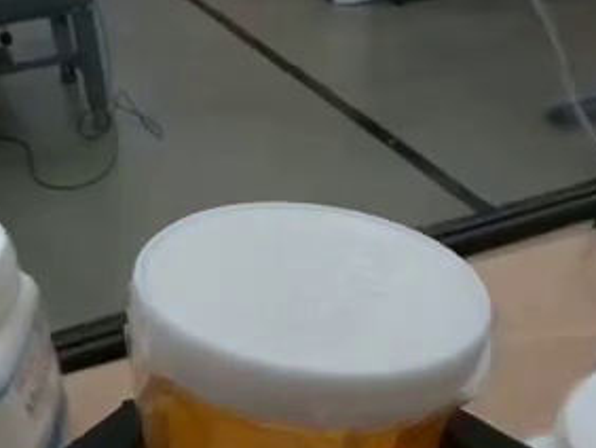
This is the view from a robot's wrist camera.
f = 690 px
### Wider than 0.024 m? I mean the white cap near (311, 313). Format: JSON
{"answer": true}

